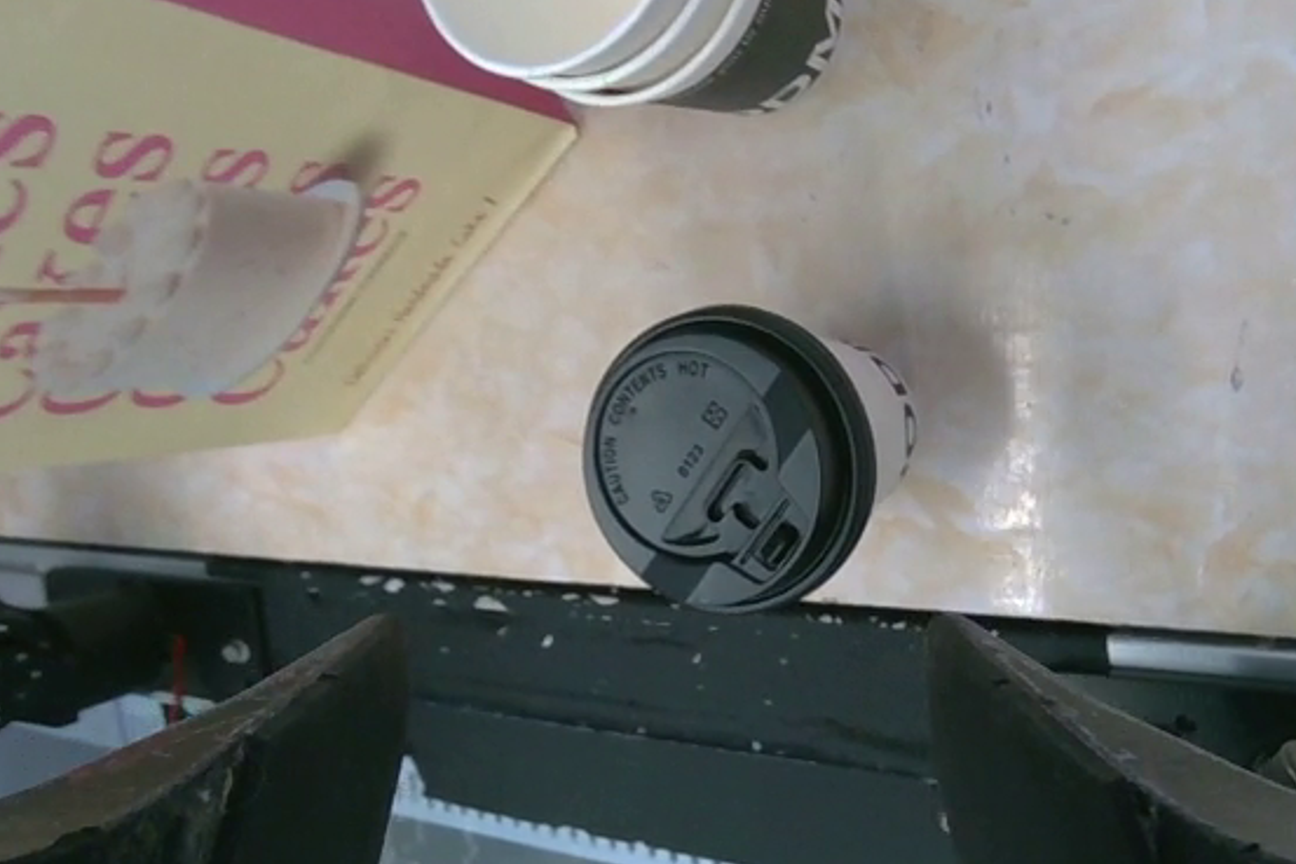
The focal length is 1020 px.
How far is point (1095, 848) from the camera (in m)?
0.088
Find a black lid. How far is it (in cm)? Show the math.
Position in the image: (732, 462)
Endpoints: (731, 307), (731, 609)
Size in pixels = 609 − 307 = 302 px
Physical size ≈ 8.4 cm
Depth = focal length × physical size ÷ size in pixels = 1020 × 8.4 ÷ 302 = 28.4 cm
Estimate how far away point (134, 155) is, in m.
0.291
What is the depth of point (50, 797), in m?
0.082
